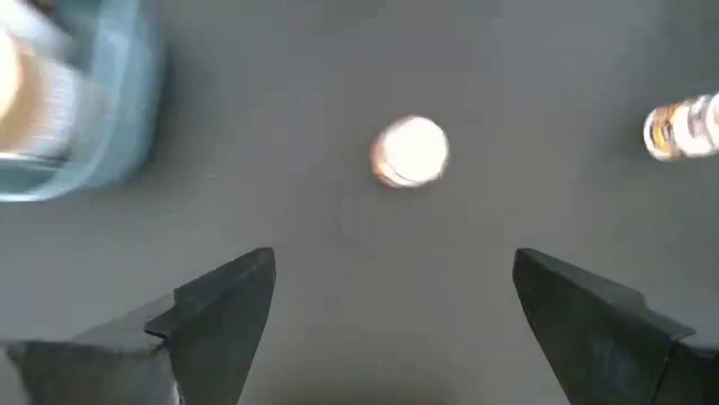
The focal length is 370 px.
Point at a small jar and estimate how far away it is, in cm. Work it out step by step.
Position in the image: (410, 152)
Edges: (409, 116), (409, 187)
Size in the image = 187 - 116 = 71 px
True size: about 4.4 cm
Depth = focal length * true size / size in the image = 370 * 4.4 / 71 = 22.9 cm
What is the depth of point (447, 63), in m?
0.283
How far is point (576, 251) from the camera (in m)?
0.294
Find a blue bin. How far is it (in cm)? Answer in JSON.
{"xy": [79, 113], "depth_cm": 18.7}
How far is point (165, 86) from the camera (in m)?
0.253
